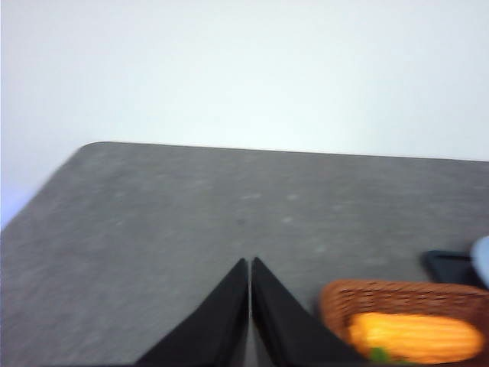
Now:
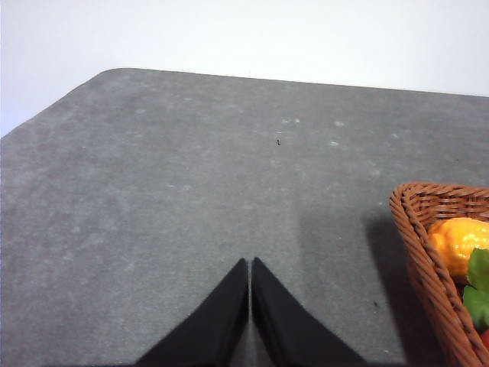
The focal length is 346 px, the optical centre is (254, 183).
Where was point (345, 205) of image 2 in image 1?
[294, 286]
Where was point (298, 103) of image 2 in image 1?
[258, 175]
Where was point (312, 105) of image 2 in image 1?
[270, 177]
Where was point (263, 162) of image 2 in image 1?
[227, 245]
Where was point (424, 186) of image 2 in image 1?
[348, 282]
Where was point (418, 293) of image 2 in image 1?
out of view
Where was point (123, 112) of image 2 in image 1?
[102, 196]
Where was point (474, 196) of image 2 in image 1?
[386, 289]
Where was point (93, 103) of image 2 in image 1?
[74, 188]
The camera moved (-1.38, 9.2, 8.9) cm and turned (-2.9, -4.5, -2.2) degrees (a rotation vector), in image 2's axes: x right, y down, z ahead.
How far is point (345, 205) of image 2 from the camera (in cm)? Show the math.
Same point in image 1: (294, 286)
Lens distortion: small
Without the rotation = (294, 286) rotated by (2.9, 4.5, 2.2) degrees = (317, 270)
Parallax in y = 270 - 205 = 65 px
Pixels from centre = 270 - 183 = 87 px
Depth = (focal length * move down - pixels from centre * move ahead) / parallax = (346 * 9.2 - 87 * 8.9) / 65 = (3183.2 - 774.3) / 65 = 2408.9 / 65 = 37.1 cm
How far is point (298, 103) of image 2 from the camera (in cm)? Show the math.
Same point in image 1: (258, 175)
Lens distortion: small
Without the rotation = (258, 175) rotated by (2.9, 4.5, 2.2) degrees = (286, 158)
Parallax in y = 158 - 103 = 55 px
Pixels from centre = 158 - 183 = -25 px
Depth = (focal length * move down - pixels from centre * move ahead) / parallax = (346 * 9.2 - (-25) * 8.9) / 55 = (3183.2 - (-222.5)) / 55 = 3405.7 / 55 = 61.9 cm
